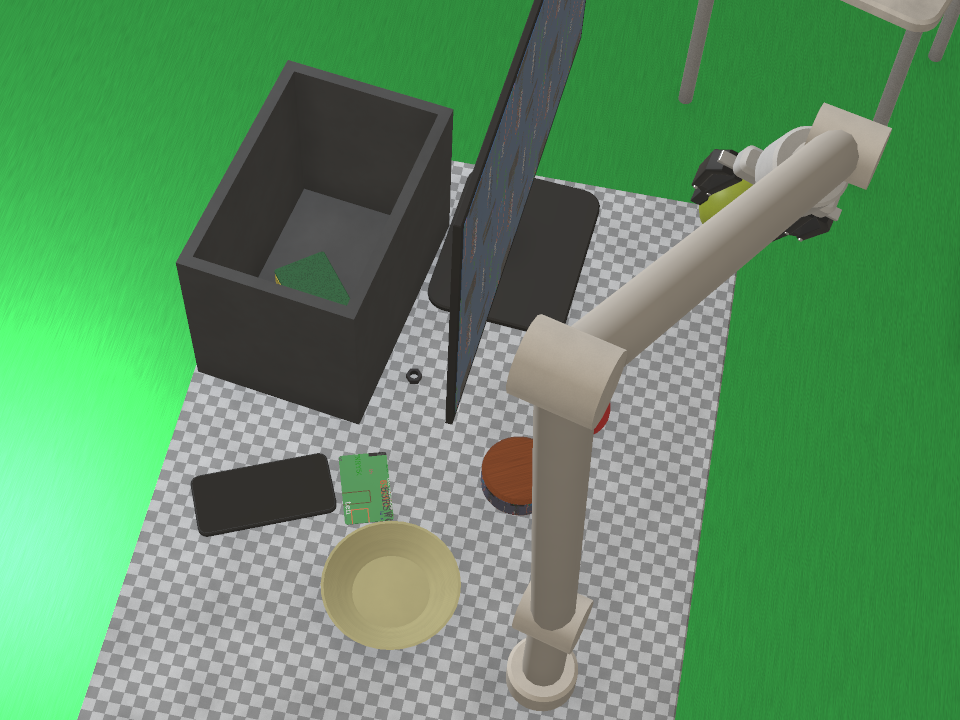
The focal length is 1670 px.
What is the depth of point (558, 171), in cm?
322.6
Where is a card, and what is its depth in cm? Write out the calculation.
Position in the image: (365, 488)
Opposite edges: (342, 490), (389, 485)
Apparent span = sqrt((389 - 342)^2 + (490 - 485)^2) = 47 px
Physical span: about 5.2 cm
Depth = focal length * physical span / apparent span = 1670 * 5.2 / 47 = 184.8 cm
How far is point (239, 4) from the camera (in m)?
3.42
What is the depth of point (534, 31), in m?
1.66
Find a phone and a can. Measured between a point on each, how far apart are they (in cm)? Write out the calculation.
Phone: pixel (263, 494), depth: about 184.1 cm
Can: pixel (509, 475), depth: about 183.5 cm
Offset in the image plane: about 27.2 cm
Depth offset = 184.1 - 183.5 = 0.6 cm
Distance = sqrt(offset in the image plane^2 + depth offset^2) = sqrt(27.2^2 + 0.6^2) = 27.2 cm
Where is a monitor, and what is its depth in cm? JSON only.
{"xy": [501, 202], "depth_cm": 174.8}
